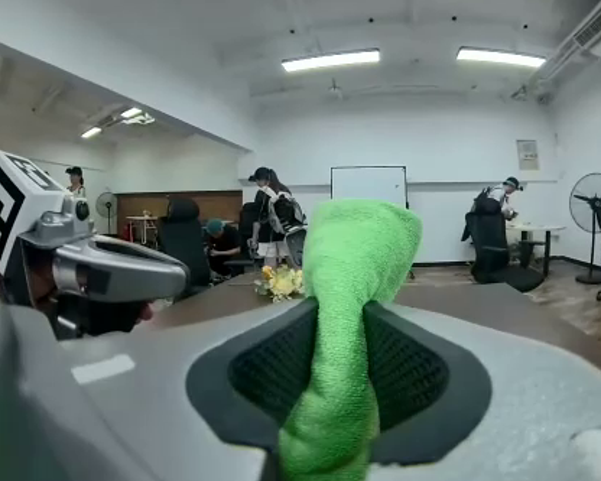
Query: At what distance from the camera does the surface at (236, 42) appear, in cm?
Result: Roughly 223.5 cm.
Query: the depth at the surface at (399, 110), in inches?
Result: 111.5 in, roughly.
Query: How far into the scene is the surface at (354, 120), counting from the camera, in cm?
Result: That's 311.8 cm.
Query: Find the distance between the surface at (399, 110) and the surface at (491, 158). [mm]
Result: Just about 1716 mm.
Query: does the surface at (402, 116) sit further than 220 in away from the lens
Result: No
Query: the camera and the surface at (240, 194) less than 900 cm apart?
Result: Yes
